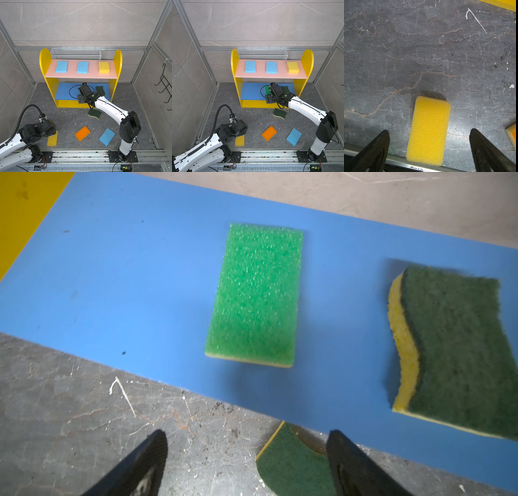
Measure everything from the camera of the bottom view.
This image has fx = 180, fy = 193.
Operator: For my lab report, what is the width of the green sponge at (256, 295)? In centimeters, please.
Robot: 6.5 centimeters.
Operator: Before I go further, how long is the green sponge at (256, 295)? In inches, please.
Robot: 4.6 inches.
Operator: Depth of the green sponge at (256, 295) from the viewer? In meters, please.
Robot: 0.146 meters.
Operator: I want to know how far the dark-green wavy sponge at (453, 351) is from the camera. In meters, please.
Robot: 0.128 meters.
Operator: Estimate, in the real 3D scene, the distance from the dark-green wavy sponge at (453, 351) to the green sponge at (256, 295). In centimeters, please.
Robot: 14.5 centimeters.
